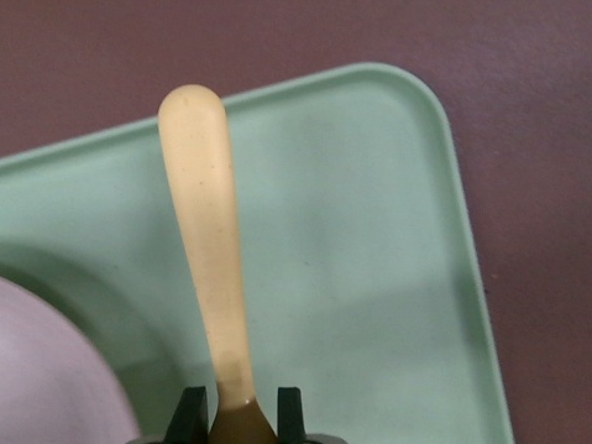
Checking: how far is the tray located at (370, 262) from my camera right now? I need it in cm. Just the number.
21.3
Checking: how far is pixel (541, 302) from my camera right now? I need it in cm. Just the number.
22.1
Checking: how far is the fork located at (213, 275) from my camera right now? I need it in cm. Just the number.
13.2
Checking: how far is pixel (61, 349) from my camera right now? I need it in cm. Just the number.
21.0
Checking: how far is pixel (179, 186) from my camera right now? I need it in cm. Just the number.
11.8
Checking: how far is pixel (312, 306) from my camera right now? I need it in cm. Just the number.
21.4
